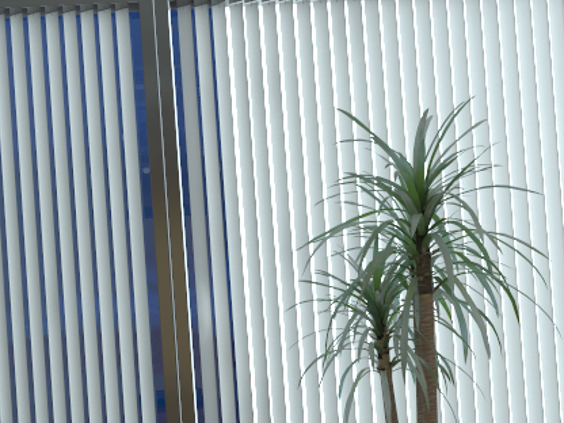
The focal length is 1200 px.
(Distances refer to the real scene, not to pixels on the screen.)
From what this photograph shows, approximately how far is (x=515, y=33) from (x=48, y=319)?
8.54 ft

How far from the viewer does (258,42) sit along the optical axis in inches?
225

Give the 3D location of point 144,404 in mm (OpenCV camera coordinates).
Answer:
(-644, 906, 5581)

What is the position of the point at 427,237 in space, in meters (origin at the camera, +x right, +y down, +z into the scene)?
(0.57, 0.10, 4.67)

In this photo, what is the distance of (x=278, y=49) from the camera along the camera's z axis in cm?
572

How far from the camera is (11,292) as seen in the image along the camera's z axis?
18.4ft

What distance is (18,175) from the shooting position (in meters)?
5.69

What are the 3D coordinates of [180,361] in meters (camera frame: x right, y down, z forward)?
(-0.46, 0.69, 5.48)

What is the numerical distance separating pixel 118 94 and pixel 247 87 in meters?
0.61

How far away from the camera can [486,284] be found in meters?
5.08

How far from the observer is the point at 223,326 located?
18.4 ft

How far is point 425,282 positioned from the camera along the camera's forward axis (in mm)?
4742

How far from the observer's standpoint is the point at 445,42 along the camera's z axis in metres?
5.76

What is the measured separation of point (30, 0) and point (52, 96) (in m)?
0.44

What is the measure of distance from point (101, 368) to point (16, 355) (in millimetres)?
388

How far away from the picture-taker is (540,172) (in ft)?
18.8

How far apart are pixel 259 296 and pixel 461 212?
1.04 meters

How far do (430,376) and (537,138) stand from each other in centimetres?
156
